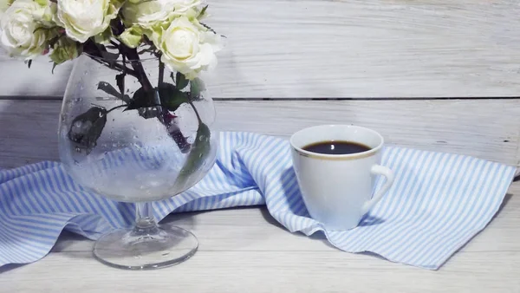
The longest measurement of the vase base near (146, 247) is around 8.1 centimeters.
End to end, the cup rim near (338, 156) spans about 7.1 centimeters.
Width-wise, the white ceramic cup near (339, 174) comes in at 7.1 centimeters.
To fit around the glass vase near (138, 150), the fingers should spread 11.6 centimeters.
